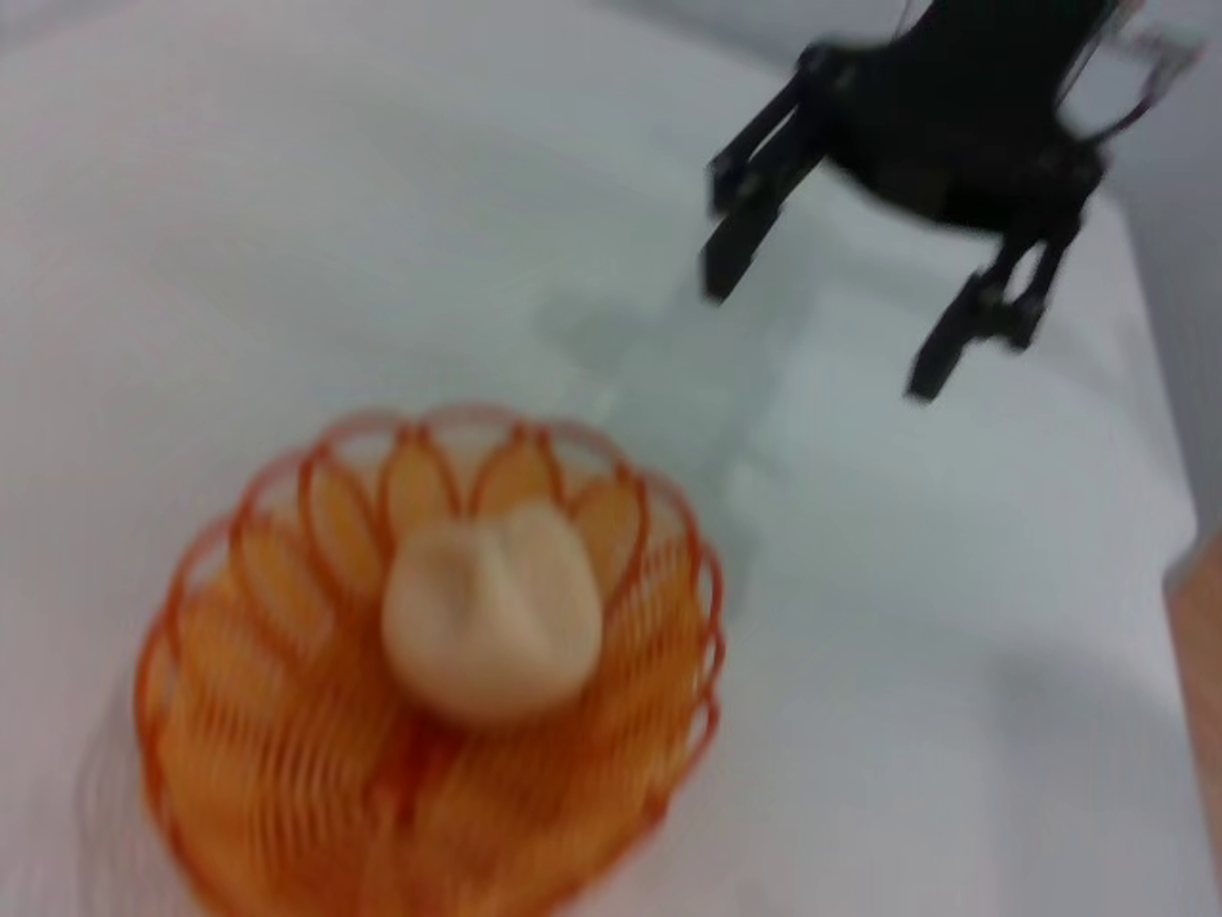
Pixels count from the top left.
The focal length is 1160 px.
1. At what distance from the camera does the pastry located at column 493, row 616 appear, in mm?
~280 mm
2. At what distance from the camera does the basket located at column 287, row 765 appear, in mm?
~277 mm
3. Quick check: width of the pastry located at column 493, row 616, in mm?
~56 mm
